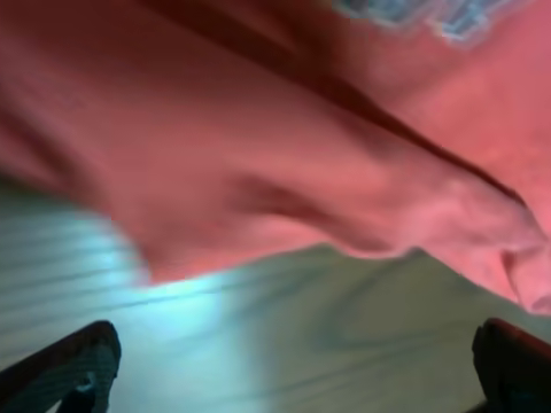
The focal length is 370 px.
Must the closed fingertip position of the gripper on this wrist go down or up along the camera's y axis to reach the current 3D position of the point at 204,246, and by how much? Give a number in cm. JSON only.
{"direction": "up", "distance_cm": 1.9}

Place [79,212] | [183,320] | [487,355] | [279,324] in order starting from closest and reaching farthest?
[487,355]
[79,212]
[183,320]
[279,324]

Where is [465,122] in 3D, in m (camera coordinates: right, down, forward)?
(0.084, -0.038, 0.160)

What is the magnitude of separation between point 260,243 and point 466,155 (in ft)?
0.34

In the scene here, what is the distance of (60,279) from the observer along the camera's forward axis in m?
0.13

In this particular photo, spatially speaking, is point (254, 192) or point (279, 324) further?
point (279, 324)

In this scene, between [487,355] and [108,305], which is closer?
[487,355]

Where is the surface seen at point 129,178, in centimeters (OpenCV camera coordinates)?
(-4.6, -0.9, 12.0)

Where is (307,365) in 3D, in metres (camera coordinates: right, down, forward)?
(0.017, 0.084, 0.194)

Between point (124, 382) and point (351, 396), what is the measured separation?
13.5 cm

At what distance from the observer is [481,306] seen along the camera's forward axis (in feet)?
0.78

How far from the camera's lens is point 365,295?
188 mm

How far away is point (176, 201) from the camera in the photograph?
0.13 metres

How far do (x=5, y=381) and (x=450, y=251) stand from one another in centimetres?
18.3

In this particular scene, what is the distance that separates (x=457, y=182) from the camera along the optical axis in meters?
0.17

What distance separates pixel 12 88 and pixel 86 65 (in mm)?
19

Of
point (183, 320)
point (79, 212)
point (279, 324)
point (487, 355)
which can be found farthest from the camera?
point (279, 324)

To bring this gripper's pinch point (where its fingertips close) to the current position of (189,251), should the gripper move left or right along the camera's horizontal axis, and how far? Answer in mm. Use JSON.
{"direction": "left", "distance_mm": 36}

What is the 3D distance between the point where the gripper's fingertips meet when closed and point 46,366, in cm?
5.3

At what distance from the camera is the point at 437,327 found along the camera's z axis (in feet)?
0.74

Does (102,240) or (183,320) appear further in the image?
(183,320)

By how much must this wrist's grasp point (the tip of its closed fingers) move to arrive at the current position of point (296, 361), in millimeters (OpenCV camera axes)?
(6, 46, 95)

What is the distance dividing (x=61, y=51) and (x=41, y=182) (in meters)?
0.04

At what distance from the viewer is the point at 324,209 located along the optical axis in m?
0.15

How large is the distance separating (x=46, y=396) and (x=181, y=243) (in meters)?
0.07

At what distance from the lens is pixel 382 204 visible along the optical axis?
0.16 metres

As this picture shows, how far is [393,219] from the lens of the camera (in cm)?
16.3
